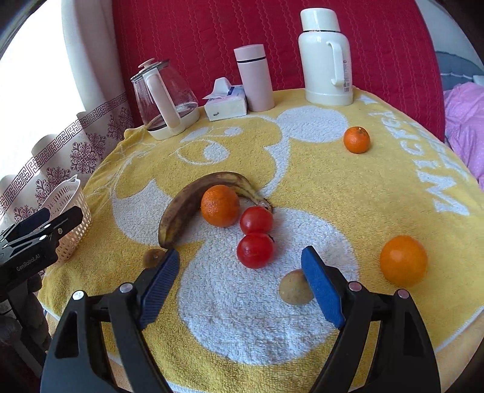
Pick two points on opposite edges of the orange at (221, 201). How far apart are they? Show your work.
Real size ≈ 3.9 cm
Endpoints: (214, 226), (227, 186)
Size in the image = √((227 - 214)² + (226 - 186)²) = 42 px
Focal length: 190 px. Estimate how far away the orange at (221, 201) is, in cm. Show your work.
Depth = focal length × real size / size in the image = 190 × 3.9 / 42 = 17.6 cm
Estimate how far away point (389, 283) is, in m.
0.101
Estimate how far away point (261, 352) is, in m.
0.095
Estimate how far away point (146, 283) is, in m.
0.074
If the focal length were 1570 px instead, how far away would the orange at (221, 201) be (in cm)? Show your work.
Depth = focal length × real size / size in the image = 1570 × 3.9 / 42 = 145.8 cm
